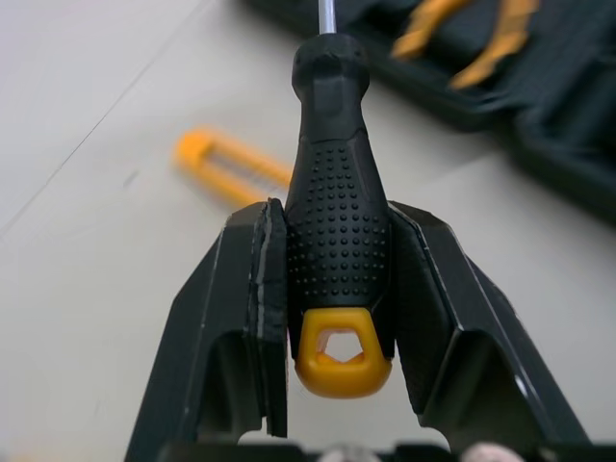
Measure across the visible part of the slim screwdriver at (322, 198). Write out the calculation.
True size: about 2.2 cm
Endpoints: (286, 200), (385, 197)
Size in the image = sqrt((385 - 286)^2 + (200 - 197)^2) = 99 px
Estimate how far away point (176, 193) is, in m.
0.22
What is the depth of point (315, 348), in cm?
7.1
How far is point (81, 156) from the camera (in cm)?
25.1
